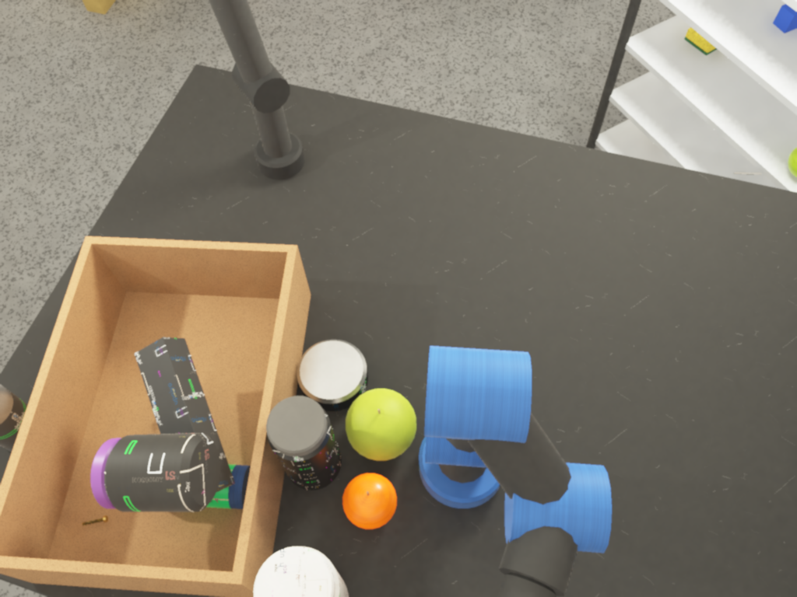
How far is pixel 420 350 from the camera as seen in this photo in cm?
90.9

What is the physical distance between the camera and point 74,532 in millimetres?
806

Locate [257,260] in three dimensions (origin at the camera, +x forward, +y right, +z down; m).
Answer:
(0.867, -0.172, -0.046)

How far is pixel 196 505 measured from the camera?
68.5 centimetres

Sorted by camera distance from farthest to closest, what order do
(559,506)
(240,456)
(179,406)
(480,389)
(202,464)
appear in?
1. (240,456)
2. (179,406)
3. (202,464)
4. (559,506)
5. (480,389)

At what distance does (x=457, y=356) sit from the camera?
57.9 centimetres

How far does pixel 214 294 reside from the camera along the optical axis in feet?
3.114

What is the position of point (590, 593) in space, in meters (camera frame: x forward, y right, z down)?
(0.763, 0.206, 0.317)

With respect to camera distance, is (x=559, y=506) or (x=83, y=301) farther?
(x=83, y=301)

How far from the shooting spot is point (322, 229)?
1005 mm

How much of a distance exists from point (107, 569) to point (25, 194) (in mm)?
1441

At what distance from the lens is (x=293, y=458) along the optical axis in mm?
717

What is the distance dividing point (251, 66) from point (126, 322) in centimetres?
36.9

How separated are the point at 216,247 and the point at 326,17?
4.916ft

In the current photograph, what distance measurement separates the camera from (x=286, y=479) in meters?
0.832

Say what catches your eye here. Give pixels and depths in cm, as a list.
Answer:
- can (332, 374): 85.8 cm

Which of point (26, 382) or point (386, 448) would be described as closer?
point (386, 448)

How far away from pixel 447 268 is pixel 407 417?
250 mm
